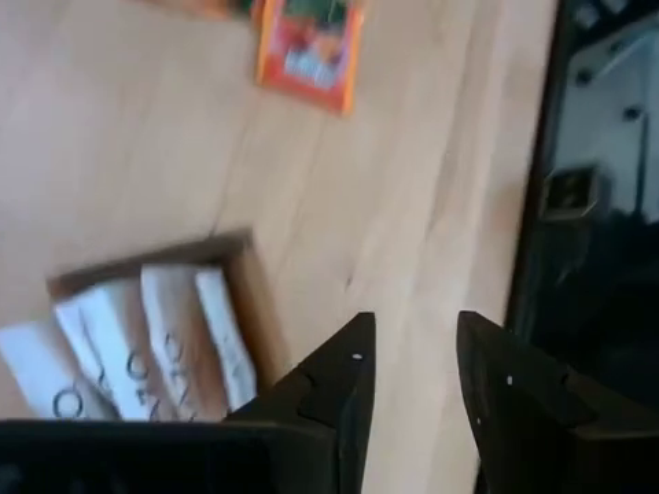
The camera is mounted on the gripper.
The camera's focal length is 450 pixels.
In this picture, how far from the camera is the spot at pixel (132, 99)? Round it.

Approximately 23 cm

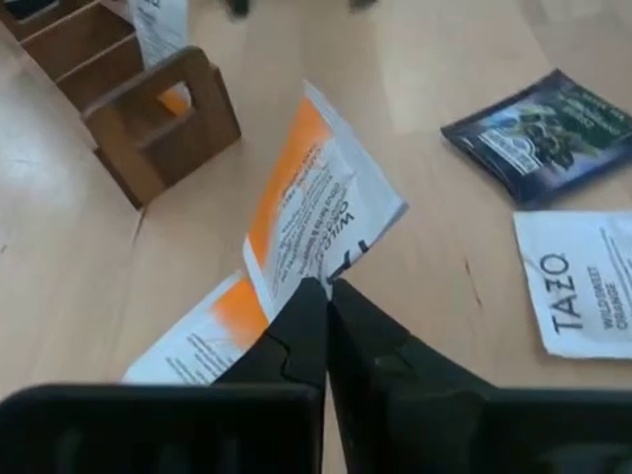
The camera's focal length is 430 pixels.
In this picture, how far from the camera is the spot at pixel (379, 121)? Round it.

Approximately 25 cm

